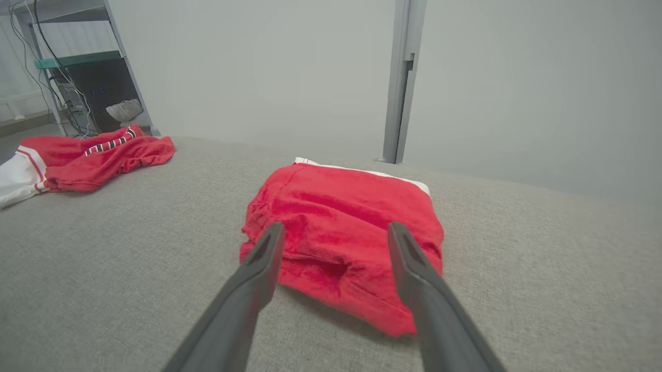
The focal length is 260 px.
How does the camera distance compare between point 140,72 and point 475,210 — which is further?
point 140,72

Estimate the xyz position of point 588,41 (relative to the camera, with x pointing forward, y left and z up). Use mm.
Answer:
(433, -469, 302)

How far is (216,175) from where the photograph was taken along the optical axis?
366 millimetres

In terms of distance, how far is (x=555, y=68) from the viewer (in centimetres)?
47.5

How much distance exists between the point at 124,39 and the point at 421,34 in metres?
1.010

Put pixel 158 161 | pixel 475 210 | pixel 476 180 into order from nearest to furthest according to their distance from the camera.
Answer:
pixel 475 210
pixel 476 180
pixel 158 161

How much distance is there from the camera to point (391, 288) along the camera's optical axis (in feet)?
0.502

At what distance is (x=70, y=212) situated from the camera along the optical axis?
30.0 centimetres

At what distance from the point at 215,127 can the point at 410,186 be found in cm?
88.2

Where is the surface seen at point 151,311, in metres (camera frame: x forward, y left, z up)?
(0.190, 0.135, -0.079)

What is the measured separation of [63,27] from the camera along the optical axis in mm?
1738

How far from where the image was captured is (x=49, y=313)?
19.4cm

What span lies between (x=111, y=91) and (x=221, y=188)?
6.666ft

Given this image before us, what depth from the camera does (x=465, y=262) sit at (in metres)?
0.217

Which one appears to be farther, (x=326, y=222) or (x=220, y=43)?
(x=220, y=43)

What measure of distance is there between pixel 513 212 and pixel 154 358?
35.7 centimetres

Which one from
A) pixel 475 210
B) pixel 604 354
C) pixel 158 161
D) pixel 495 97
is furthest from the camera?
pixel 495 97

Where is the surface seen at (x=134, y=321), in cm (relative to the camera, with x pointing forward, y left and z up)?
(18.5, 14.5, -8.5)

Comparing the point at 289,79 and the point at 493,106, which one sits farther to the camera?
the point at 289,79

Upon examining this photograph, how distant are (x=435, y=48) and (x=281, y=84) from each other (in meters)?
0.422

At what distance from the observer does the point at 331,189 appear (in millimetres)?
226

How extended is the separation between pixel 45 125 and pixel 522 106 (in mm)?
3023

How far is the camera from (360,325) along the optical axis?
17.3 cm
